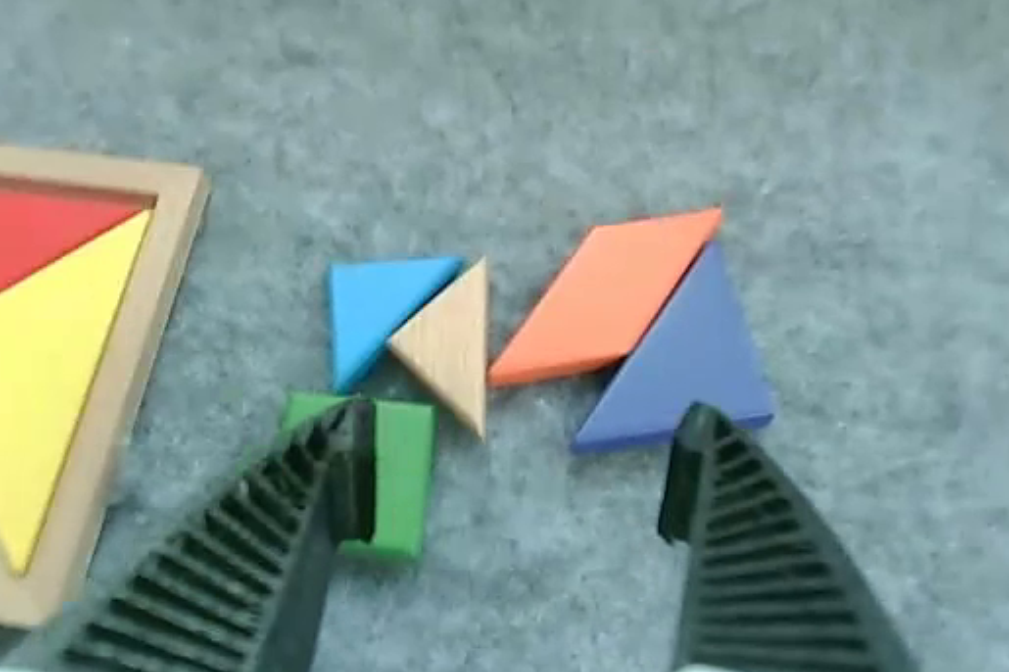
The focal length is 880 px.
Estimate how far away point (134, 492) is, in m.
0.21
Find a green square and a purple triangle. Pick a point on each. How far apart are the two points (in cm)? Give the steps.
Green square: pixel (402, 477), depth ≈ 19.7 cm
Purple triangle: pixel (688, 349), depth ≈ 20.6 cm
Offset across the image ≈ 7.2 cm
Depth offset = 20.6 - 19.7 = 0.9 cm
Distance = sqrt(offset across the image^2 + depth offset^2) = sqrt(7.2^2 + 0.9^2) = 7.3 cm
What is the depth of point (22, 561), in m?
0.19
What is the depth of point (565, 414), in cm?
21.0
